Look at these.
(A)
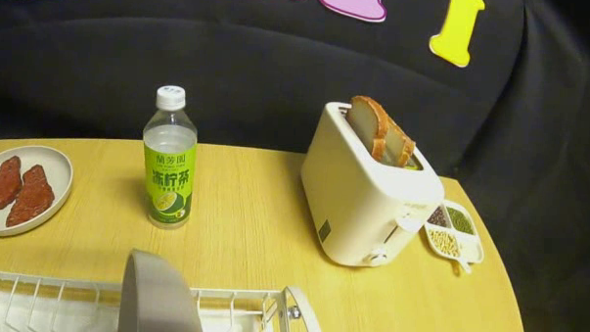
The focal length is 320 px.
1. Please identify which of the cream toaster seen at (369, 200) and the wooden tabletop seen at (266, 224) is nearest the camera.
The cream toaster.
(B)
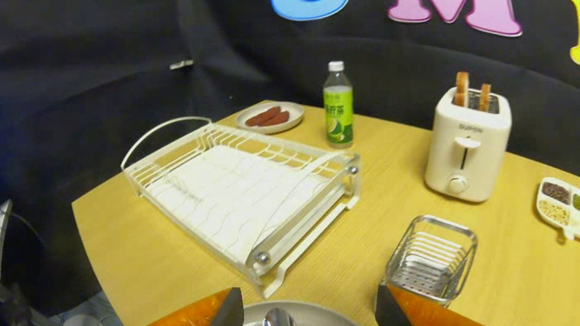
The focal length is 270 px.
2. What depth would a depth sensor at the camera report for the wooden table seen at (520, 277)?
225 mm.
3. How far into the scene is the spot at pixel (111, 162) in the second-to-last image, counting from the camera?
469 mm.
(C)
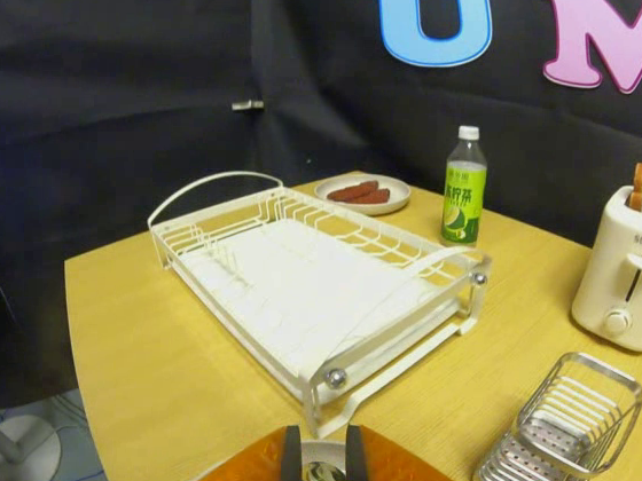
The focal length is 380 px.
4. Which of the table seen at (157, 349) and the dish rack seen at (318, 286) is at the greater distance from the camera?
The dish rack.
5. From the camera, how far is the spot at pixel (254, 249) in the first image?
416 mm.
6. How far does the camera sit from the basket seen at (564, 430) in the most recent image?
228 mm.
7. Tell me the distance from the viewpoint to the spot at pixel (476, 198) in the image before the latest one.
366 mm.
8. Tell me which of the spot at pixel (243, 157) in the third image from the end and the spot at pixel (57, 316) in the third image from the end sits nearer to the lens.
The spot at pixel (57, 316) in the third image from the end.
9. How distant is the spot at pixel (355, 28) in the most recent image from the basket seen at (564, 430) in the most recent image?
1003 mm.
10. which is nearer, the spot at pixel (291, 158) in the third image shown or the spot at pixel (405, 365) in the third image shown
The spot at pixel (405, 365) in the third image shown.
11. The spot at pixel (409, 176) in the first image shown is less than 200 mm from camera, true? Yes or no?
No.
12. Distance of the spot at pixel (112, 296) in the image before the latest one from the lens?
288 mm.
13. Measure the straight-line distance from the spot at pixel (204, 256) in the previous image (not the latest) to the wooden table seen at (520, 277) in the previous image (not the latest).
445 mm.
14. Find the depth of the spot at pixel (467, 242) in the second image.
307 mm.
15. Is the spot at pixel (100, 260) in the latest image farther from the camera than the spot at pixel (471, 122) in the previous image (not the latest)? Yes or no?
Yes.
